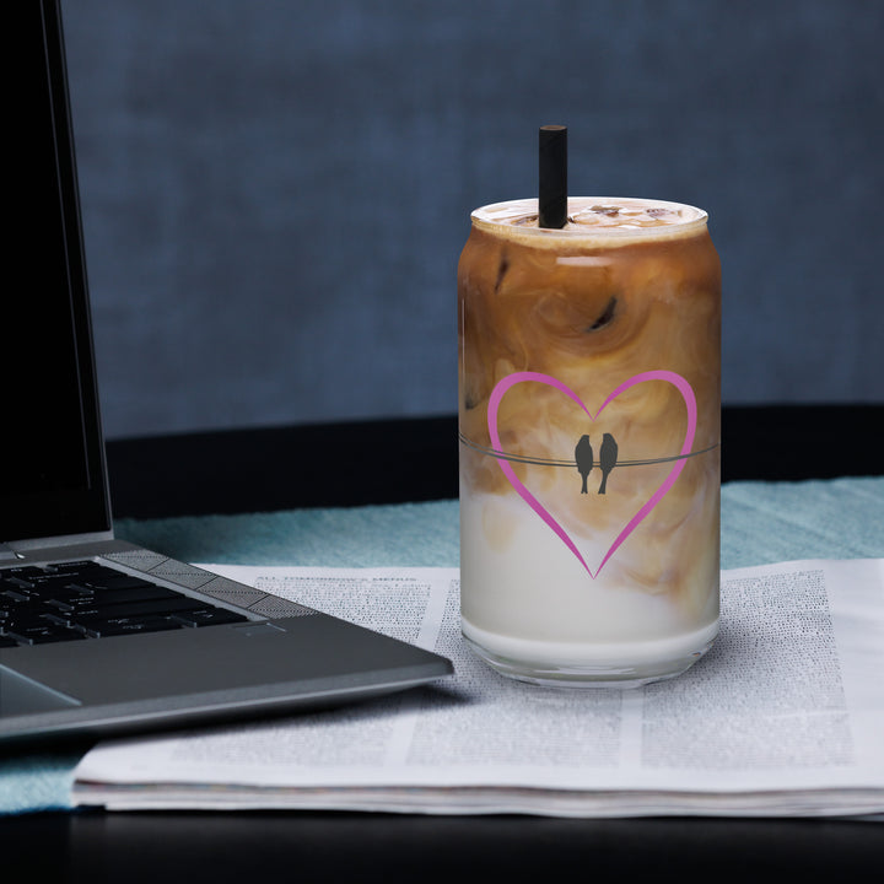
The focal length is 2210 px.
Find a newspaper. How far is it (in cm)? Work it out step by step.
Location: (546, 737)
Edges: (86, 755), (878, 694)
Apparent size = √((878 − 86)² + (755 − 694)²) = 794 px
Actual size ≈ 21.7 cm
Distance = focal length × actual size / apparent size = 2210 × 21.7 / 794 = 60.4 cm
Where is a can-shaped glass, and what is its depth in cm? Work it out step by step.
Location: (591, 440)
Edges: (591, 200), (591, 683)
Apparent size = 683 − 200 = 483 px
Actual size ≈ 13.8 cm
Distance = focal length × actual size / apparent size = 2210 × 13.8 / 483 = 63.1 cm
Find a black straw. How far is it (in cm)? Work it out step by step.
Location: (553, 177)
Edges: (551, 226), (554, 125)
Apparent size = √((554 − 551)² + (226 − 125)²) = 101 px
Actual size ≈ 2.8 cm
Distance = focal length × actual size / apparent size = 2210 × 2.8 / 101 = 61.3 cm
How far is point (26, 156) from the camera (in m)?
0.785
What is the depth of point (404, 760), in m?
0.585
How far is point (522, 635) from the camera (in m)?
0.638
